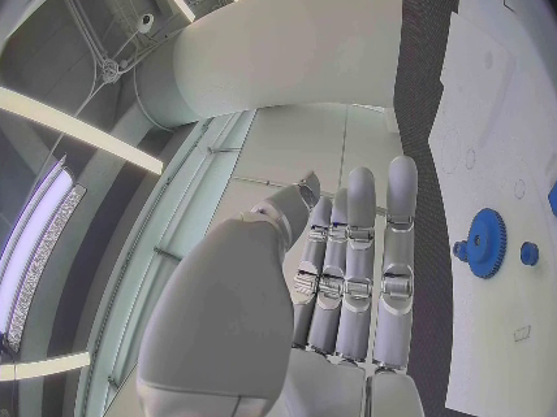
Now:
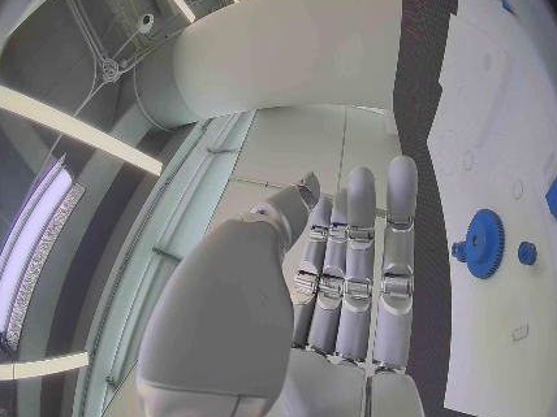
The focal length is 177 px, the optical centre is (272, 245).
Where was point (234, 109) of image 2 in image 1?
[235, 108]
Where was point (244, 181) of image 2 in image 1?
[244, 180]
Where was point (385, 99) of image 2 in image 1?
[386, 97]
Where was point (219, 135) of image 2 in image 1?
[219, 135]
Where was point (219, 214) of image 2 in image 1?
[219, 214]
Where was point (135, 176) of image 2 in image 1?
[136, 175]
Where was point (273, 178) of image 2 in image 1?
[274, 177]
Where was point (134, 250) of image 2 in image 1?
[135, 249]
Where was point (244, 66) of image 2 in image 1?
[244, 66]
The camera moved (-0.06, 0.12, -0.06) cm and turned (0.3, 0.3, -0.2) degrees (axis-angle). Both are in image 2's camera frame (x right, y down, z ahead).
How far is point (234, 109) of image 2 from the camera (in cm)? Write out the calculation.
Same point in image 1: (235, 108)
Lens distortion: too large to triangulate
Depth by eye ~ 134.8 cm
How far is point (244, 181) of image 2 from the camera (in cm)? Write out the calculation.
Same point in image 1: (244, 180)
Lens distortion: too large to triangulate
Depth by eye ~ 141.0 cm
